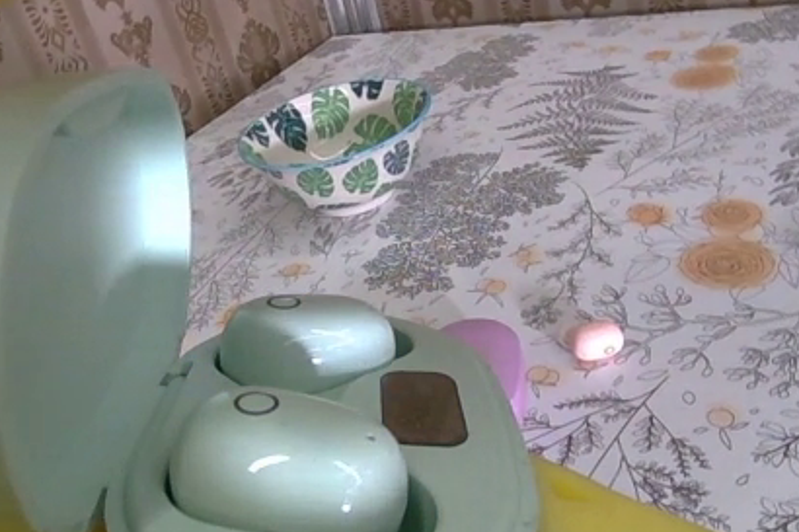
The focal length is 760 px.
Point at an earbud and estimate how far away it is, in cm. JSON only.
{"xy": [267, 460], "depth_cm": 6.3}
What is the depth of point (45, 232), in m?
0.066
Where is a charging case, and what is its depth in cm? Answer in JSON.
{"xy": [47, 390], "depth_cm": 6.3}
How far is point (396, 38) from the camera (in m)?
0.768
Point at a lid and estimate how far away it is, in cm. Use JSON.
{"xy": [43, 254], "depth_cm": 6.5}
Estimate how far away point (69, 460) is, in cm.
6.4
